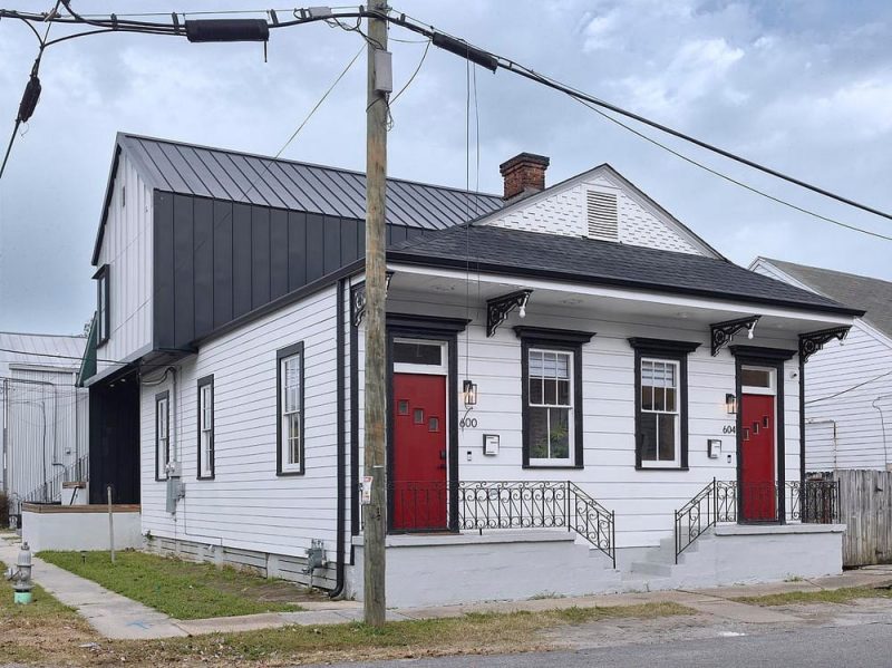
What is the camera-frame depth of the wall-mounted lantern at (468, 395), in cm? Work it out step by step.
Edges: (468, 379), (468, 408)
True size across the view: about 38.5 cm
Apparent size = 408 - 379 = 29 px
Focal length: about 1070 px
Depth = focal length * true size / apparent size = 1070 * 38.5 / 29 = 1420.5 cm
